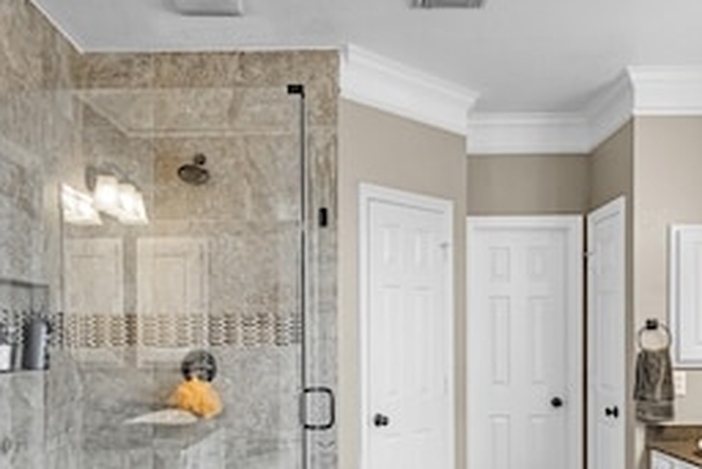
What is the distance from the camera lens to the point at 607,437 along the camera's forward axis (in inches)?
189

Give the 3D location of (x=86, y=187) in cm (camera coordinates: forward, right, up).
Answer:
(335, -104, 17)

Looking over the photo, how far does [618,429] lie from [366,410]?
1472 mm

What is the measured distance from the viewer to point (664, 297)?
4407 millimetres

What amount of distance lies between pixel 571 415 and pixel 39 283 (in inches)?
133

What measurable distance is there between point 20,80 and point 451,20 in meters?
1.78

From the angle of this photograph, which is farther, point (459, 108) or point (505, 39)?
point (459, 108)

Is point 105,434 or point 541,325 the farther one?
point 541,325

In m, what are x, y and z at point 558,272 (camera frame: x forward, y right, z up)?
(5.30, 1.26, -0.26)

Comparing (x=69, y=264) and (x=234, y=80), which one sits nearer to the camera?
(x=69, y=264)

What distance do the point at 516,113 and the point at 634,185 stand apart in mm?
1029

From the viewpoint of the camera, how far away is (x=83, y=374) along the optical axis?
131 inches

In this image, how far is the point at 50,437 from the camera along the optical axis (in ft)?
10.6

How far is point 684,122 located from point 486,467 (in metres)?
2.28

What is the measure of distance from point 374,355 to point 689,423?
164 centimetres

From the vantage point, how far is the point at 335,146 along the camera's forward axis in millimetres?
4082

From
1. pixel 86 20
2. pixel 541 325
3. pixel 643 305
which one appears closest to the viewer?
pixel 86 20

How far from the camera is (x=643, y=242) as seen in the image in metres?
4.44

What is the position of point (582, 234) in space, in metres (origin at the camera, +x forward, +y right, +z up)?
(5.31, 1.40, -0.03)

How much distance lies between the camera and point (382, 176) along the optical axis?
14.4 ft

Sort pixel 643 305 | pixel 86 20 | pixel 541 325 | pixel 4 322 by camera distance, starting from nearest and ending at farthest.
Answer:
pixel 4 322, pixel 86 20, pixel 643 305, pixel 541 325

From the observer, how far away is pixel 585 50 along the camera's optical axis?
4.21 metres

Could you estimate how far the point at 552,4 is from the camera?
3.65 metres
